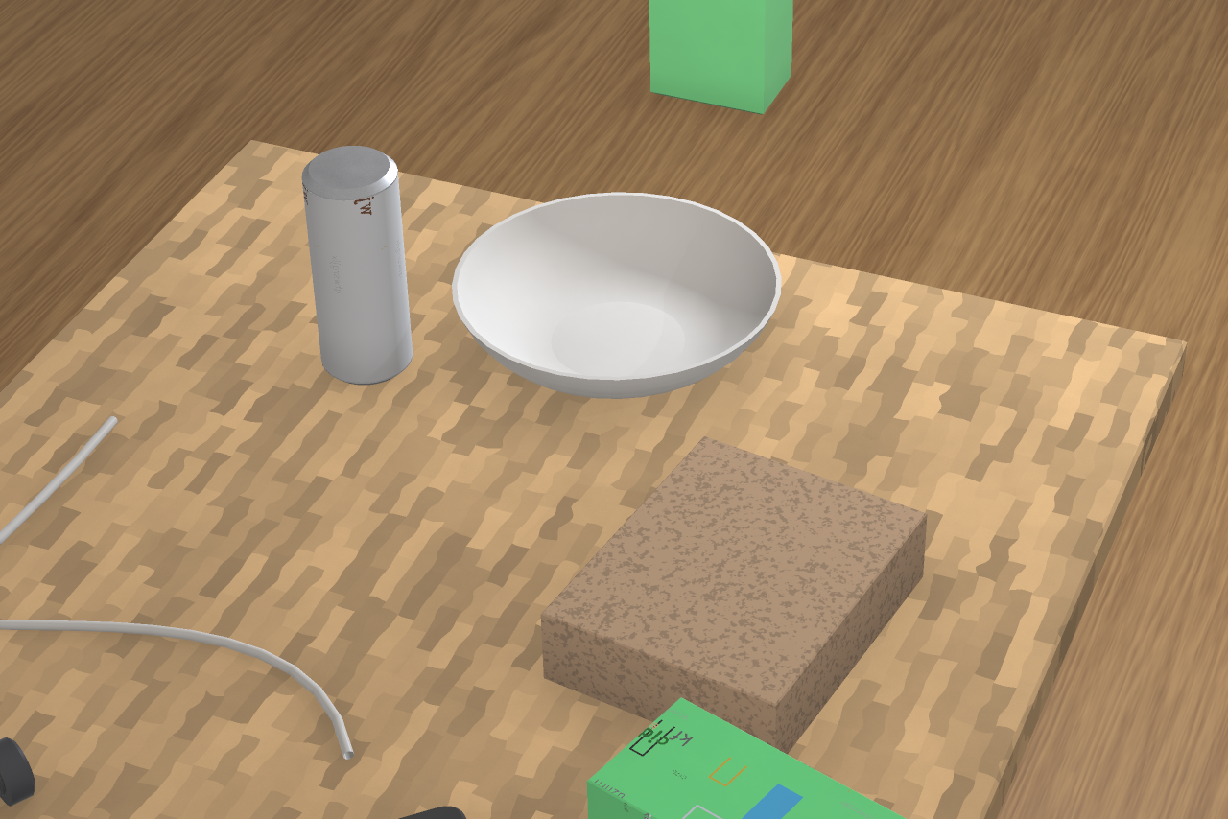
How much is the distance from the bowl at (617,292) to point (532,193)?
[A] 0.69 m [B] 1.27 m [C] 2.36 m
B
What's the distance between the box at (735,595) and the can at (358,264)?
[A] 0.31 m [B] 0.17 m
A
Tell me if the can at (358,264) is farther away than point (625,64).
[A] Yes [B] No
B
